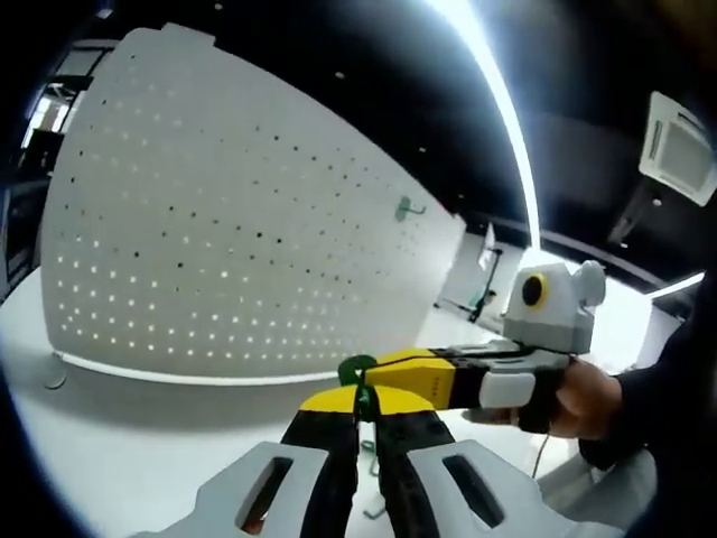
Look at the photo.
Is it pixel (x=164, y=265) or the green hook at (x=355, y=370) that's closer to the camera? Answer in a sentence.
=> It looks like the green hook at (x=355, y=370) is nearer.
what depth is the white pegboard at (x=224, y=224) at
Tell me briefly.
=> 8.2 inches.
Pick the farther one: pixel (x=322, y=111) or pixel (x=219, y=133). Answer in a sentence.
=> That's pixel (x=322, y=111).
